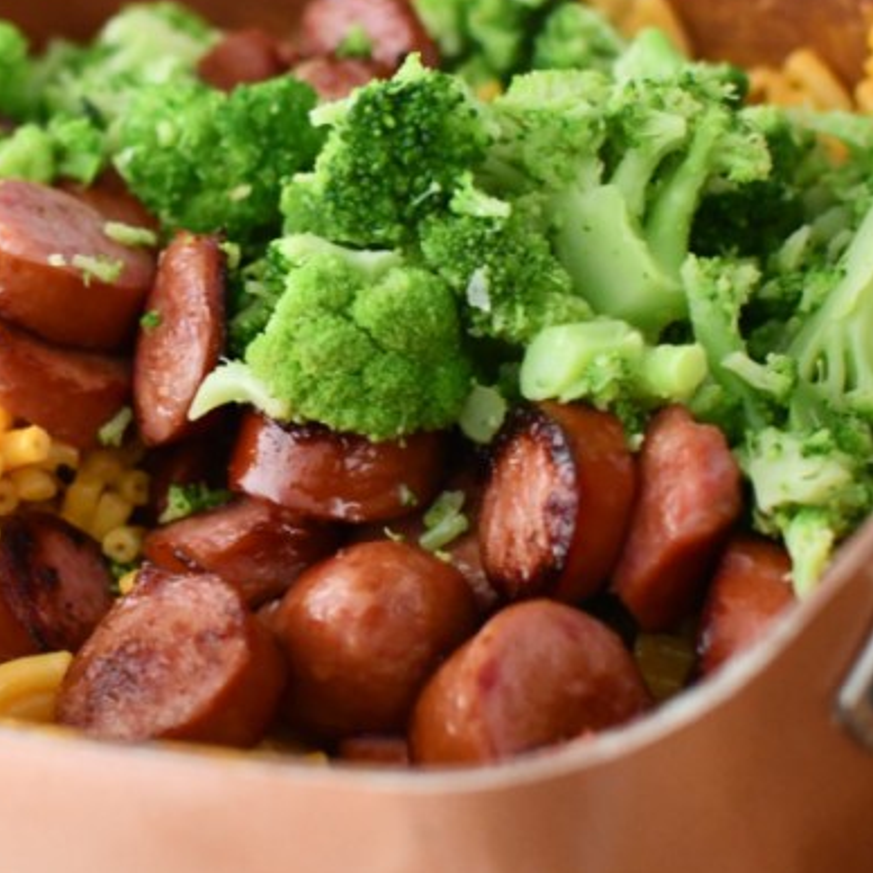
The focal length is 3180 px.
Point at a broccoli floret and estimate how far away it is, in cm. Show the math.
Position in the image: (646, 174)
Endpoints: (608, 316), (676, 52)
Size in pixels = sqrt((676 - 608)^2 + (316 - 52)^2) = 273 px
Actual size ≈ 4.2 cm
Depth = focal length * actual size / size in pixels = 3180 * 4.2 / 273 = 48.9 cm
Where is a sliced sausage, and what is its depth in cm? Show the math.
Position in the image: (525, 687)
Endpoints: (408, 730), (631, 651)
Size in pixels = sqrt((631 - 408)^2 + (730 - 651)^2) = 237 px
Actual size ≈ 3.1 cm
Depth = focal length * actual size / size in pixels = 3180 * 3.1 / 237 = 41.6 cm
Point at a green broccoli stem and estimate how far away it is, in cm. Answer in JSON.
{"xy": [860, 300], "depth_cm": 47.1}
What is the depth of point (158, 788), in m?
0.38
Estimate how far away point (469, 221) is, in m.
0.47
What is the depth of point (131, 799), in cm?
38.5
